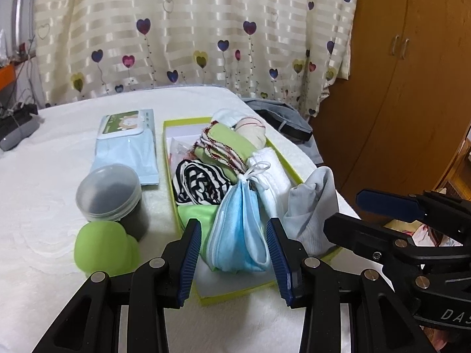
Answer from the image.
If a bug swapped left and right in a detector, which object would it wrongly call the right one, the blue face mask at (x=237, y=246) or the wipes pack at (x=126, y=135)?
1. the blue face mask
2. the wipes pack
2

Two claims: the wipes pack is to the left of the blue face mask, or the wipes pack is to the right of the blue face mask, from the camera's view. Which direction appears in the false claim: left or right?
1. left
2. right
2

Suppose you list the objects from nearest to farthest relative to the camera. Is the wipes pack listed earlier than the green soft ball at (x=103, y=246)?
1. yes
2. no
2

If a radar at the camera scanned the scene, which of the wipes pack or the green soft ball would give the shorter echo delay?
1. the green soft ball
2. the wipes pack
1

